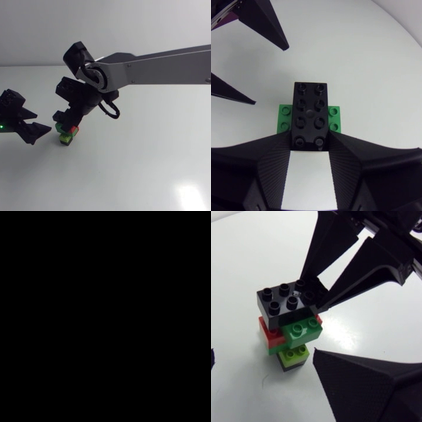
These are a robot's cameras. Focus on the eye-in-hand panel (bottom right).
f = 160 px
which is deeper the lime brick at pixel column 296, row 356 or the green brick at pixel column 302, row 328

The lime brick is more distant.

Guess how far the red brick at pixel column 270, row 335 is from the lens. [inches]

It's 6.1 inches away.

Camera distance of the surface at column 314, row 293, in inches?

5.8 inches.

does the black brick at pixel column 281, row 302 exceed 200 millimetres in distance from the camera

No

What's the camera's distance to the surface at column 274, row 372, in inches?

Looks like 8.2 inches.

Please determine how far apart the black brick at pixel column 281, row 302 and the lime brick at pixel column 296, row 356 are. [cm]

Approximately 7.4 centimetres.

